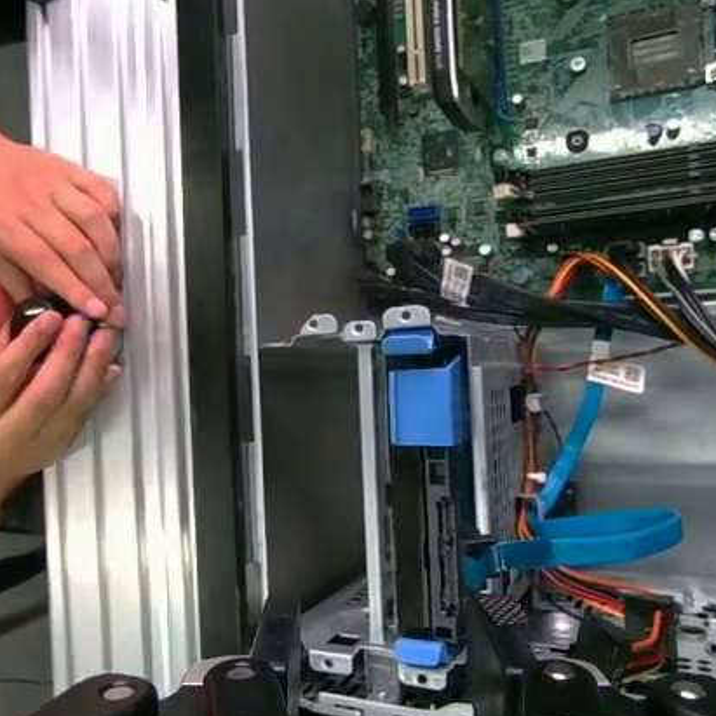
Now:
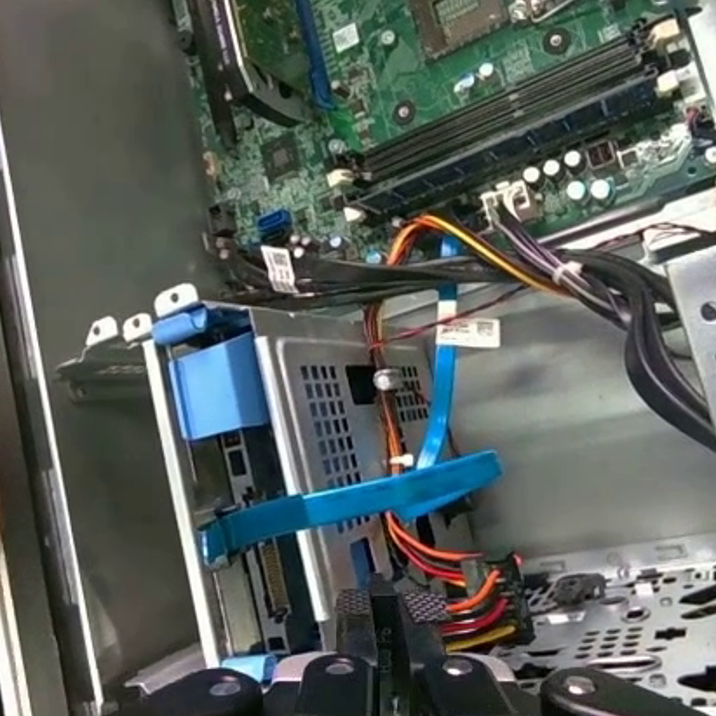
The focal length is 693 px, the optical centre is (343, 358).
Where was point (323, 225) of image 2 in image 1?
[472, 229]
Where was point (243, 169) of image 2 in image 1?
[398, 154]
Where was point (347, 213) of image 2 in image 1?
[508, 229]
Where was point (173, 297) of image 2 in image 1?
[404, 314]
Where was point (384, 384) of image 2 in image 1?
[534, 406]
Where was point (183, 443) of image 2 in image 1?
[385, 445]
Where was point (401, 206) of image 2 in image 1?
[558, 232]
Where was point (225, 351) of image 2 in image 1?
[448, 377]
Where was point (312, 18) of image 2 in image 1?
[502, 23]
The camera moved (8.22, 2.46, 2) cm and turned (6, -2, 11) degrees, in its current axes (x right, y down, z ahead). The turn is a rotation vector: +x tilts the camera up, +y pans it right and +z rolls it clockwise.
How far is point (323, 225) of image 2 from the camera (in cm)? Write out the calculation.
In image 1: (472, 229)
Lens distortion: small
With the camera's turn undone = (472, 229) rotated by (-6, 2, -11) degrees = (475, 278)
Shift in x = 475 - 323 = 152 px
Pixels from centre = 475 - 343 = 132 px
Depth = (focal length * move right - pixels from centre * move ahead) / shift = (693 * 8.22 - 132 * 2) / 152 = (5696.46 - 264) / 152 = 5432.46 / 152 = 35.7 cm
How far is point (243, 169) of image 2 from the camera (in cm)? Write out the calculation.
In image 1: (398, 154)
Lens distortion: small
With the camera's turn undone = (398, 154) rotated by (-6, 2, -11) degrees = (388, 221)
Shift in x = 388 - 243 = 145 px
Pixels from centre = 388 - 343 = 45 px
Depth = (focal length * move right - pixels from centre * move ahead) / shift = (693 * 8.22 - 45 * 2) / 145 = (5696.46 - 90) / 145 = 5606.46 / 145 = 38.7 cm
